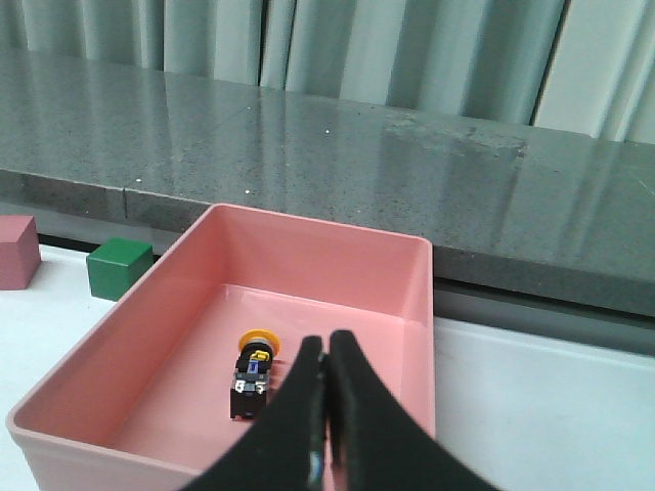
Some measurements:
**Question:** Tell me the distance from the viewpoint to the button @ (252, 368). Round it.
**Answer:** 42cm

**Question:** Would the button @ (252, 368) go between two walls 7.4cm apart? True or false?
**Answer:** True

